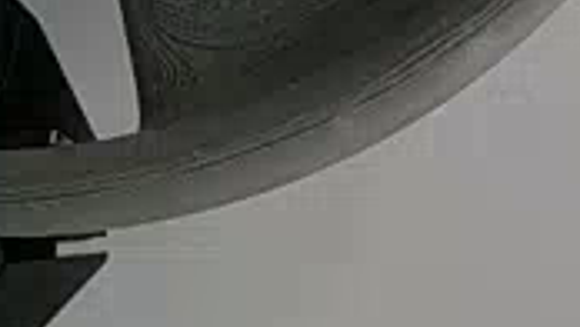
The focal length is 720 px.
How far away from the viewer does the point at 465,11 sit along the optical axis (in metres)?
0.107

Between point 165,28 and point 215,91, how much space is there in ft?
0.051

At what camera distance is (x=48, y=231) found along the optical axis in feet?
0.397

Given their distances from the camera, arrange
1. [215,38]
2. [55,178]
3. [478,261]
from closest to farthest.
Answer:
[55,178]
[215,38]
[478,261]

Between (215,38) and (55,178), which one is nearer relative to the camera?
(55,178)

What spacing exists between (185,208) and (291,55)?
3.3cm

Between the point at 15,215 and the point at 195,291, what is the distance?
13.8 centimetres

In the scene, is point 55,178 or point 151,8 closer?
point 55,178

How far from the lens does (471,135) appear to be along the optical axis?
24.9 centimetres

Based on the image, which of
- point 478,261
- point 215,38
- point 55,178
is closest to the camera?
point 55,178

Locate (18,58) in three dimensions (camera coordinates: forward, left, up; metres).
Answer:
(0.129, 0.045, 0.017)

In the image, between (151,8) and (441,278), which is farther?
(441,278)

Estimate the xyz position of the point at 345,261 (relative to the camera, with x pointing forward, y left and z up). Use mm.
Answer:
(248, -20, -34)

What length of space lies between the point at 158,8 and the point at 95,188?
41mm

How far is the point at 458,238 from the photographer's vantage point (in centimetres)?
24.7

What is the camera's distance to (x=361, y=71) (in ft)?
0.354

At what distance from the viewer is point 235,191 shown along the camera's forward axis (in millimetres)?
116

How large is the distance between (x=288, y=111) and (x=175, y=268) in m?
0.153

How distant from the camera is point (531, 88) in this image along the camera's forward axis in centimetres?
24.9

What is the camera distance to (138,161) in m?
0.110

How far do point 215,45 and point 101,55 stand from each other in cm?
13.3

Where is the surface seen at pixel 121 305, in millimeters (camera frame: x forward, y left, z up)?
(250, 55, -48)

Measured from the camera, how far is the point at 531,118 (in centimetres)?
24.8
